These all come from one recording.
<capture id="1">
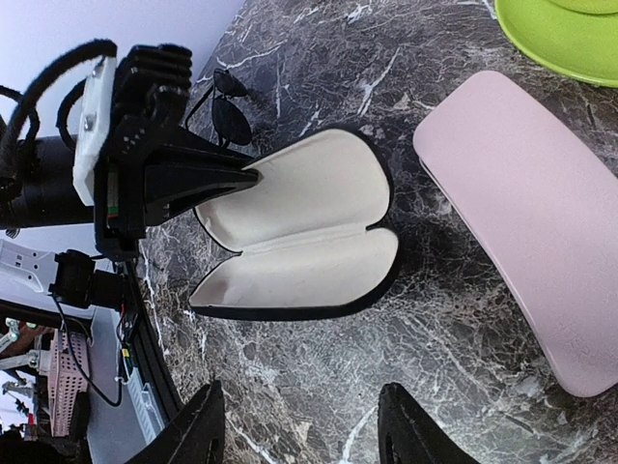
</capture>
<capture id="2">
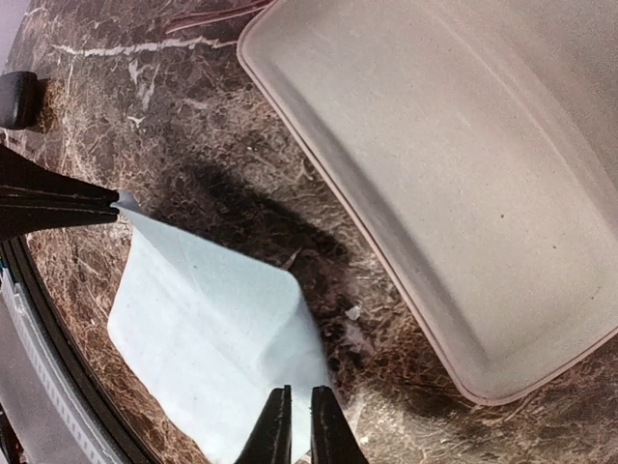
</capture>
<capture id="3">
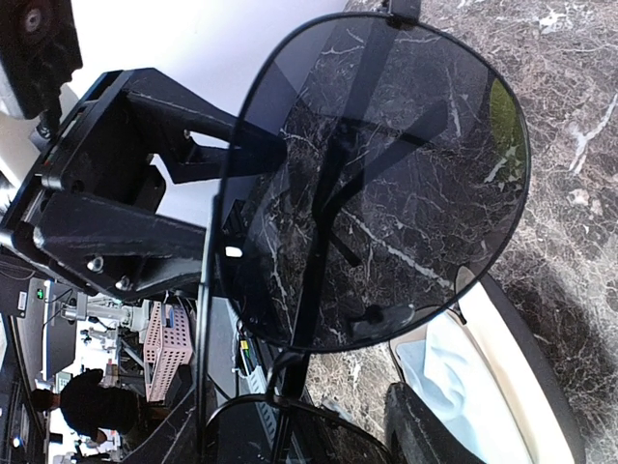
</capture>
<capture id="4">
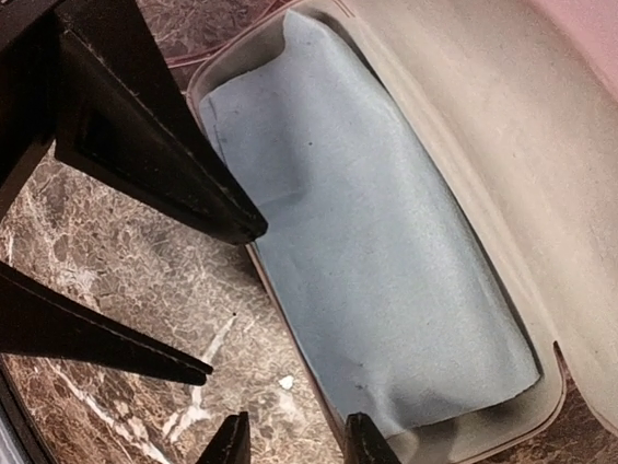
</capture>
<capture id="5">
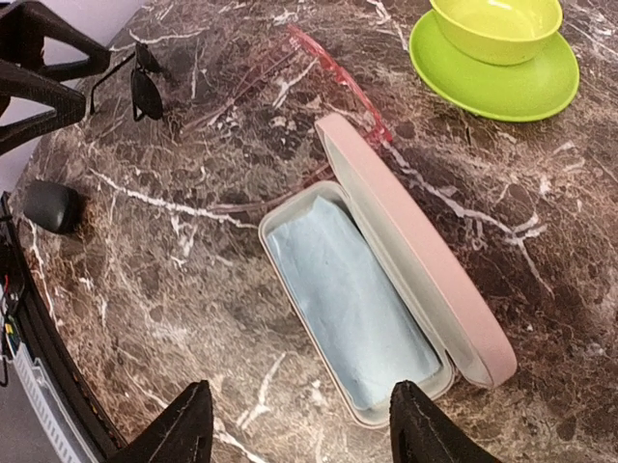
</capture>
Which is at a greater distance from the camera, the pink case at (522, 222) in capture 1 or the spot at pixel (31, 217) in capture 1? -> The spot at pixel (31, 217) in capture 1.
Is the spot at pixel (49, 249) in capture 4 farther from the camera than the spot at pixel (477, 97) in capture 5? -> Nope.
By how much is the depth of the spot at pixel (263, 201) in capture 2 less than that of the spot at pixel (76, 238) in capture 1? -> 49.9 cm.
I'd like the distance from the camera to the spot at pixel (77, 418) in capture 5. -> Approximately 26.8 cm.
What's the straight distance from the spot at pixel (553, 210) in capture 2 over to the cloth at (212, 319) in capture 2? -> Approximately 14.1 cm.
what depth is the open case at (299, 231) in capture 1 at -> Approximately 22.4 cm.
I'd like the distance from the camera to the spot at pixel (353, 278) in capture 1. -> Approximately 17.0 cm.
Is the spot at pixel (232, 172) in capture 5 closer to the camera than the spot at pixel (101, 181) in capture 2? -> Nope.
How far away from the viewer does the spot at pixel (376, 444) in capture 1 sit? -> Approximately 16.6 cm.
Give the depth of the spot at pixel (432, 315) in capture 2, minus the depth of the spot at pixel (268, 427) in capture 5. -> -10.6 cm.
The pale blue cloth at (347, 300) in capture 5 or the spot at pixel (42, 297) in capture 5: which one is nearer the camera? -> The pale blue cloth at (347, 300) in capture 5.
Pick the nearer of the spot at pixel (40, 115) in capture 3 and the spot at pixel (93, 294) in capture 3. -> The spot at pixel (40, 115) in capture 3.
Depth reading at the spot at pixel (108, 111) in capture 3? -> Approximately 11.9 cm.
